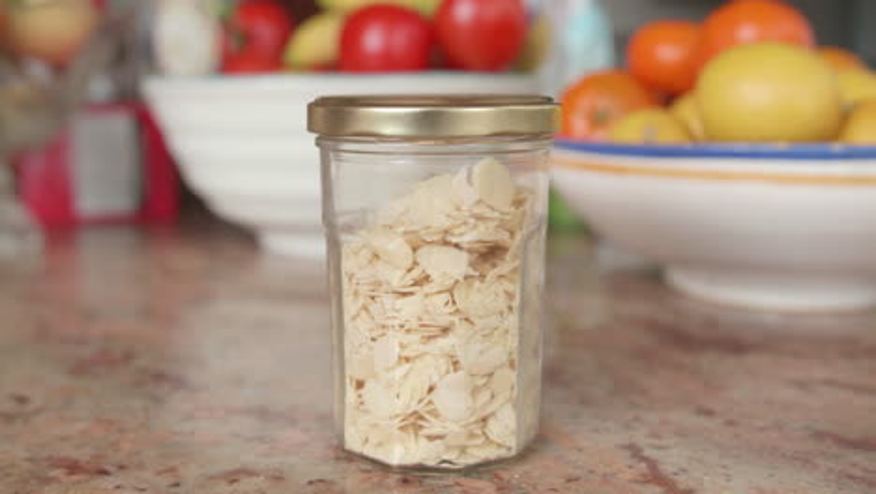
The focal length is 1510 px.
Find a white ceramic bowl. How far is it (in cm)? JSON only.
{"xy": [276, 141], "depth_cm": 87.5}
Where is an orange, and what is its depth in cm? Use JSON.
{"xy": [601, 103], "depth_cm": 84.7}
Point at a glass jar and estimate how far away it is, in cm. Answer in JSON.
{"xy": [437, 272], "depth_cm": 53.8}
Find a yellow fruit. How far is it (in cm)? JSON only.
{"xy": [768, 96], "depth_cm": 72.8}
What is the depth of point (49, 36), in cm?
92.5
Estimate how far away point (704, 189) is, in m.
0.731
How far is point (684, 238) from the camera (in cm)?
75.2
